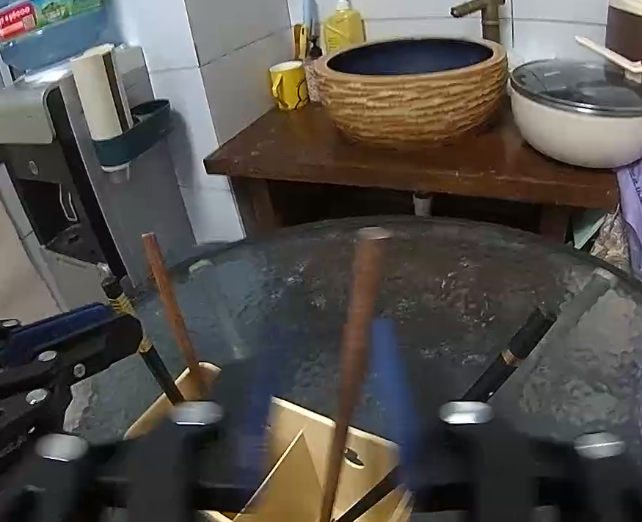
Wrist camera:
Operator: Who's farther from the camera here, the spot at (292, 300) or the spot at (231, 199)?
Robot: The spot at (231, 199).
Operator: hey which is further back, the spot at (243, 71) or the spot at (467, 352)
Robot: The spot at (243, 71).
Operator: Estimate how far from the lens the spot at (25, 203) is. Roughly is fine.
Robot: About 96 centimeters.
Operator: How far away from the viewer does the spot at (56, 399) sit? Roughly is fine.
Robot: About 12 centimeters.
Operator: What's the range from the camera to the spot at (497, 445)? Roughly is fine.
Robot: About 7 centimeters.
